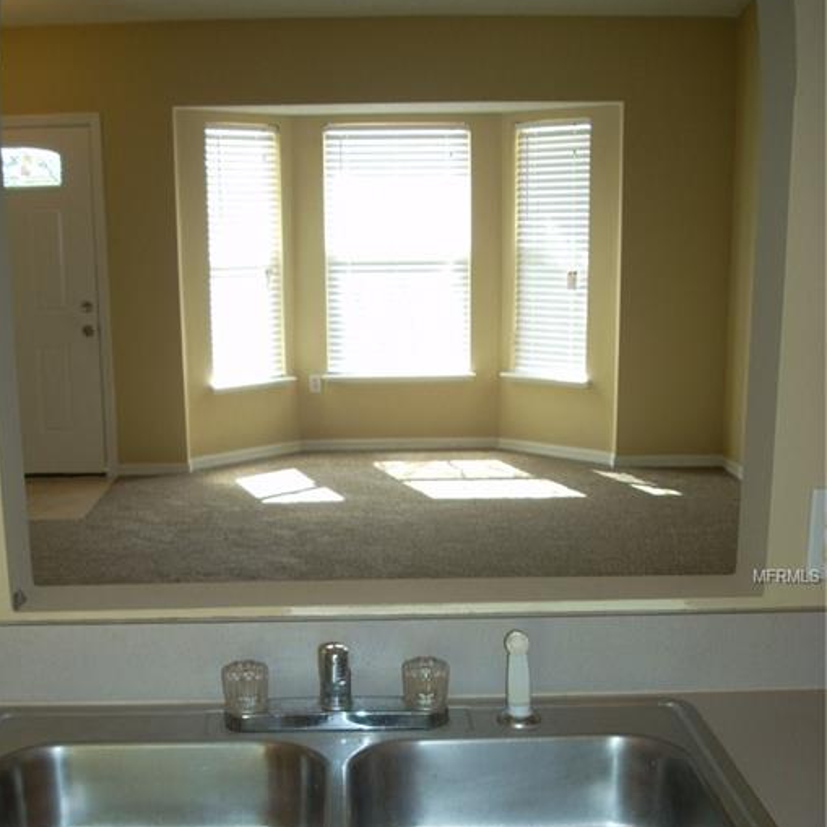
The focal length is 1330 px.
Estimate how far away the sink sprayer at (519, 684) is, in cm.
151.1
